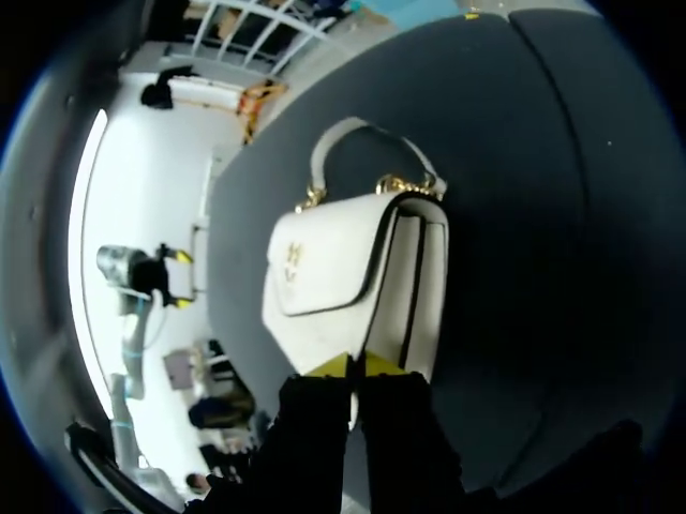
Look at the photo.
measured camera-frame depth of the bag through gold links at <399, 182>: 17.7 centimetres
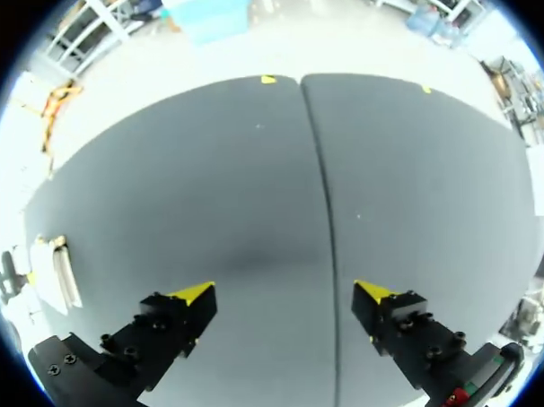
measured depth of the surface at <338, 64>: 21.2 centimetres
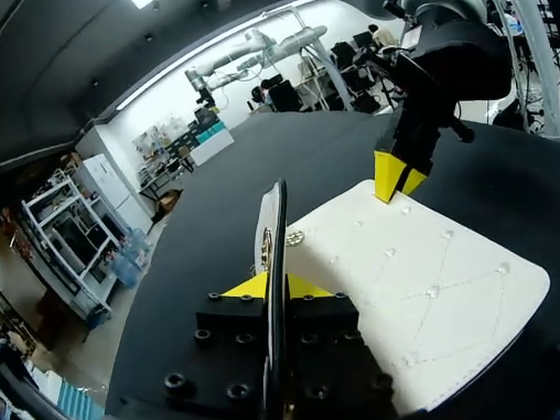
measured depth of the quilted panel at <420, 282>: 11.2 centimetres
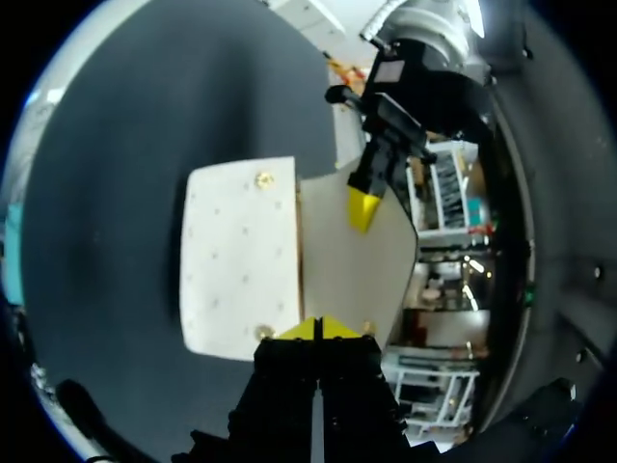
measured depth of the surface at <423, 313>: 384.0 centimetres
